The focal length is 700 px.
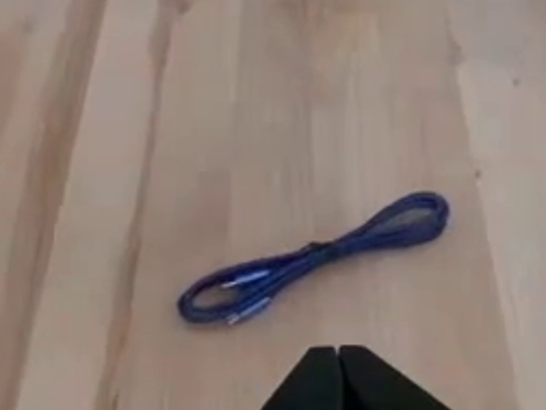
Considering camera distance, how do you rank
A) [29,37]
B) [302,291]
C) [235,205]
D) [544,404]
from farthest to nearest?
[29,37] → [235,205] → [302,291] → [544,404]

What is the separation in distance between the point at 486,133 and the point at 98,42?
25.4 cm

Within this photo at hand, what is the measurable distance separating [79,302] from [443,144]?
0.223m

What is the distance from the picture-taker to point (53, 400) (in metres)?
0.321

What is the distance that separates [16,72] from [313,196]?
0.694 feet

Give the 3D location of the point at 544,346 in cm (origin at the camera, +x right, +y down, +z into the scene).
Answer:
(13.1, 6.8, 33.8)

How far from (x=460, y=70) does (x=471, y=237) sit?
0.129 meters

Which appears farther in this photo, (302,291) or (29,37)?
(29,37)

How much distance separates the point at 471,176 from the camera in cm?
40.2

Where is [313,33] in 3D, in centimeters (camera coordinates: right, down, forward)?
(2.6, -11.2, 47.8)

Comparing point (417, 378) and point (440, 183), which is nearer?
point (417, 378)

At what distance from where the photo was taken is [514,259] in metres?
0.368

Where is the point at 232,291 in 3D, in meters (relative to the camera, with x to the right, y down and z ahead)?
(-0.020, 0.044, 0.355)

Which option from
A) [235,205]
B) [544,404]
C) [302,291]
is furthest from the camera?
[235,205]

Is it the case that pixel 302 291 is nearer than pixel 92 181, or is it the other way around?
pixel 302 291

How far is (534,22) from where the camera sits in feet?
1.584

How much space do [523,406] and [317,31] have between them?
0.899 ft

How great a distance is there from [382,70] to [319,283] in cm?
16.3

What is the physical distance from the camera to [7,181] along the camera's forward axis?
402 millimetres

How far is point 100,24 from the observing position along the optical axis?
0.484 m

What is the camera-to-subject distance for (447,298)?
35.4 centimetres

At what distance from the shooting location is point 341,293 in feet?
1.165

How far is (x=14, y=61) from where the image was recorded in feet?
1.520
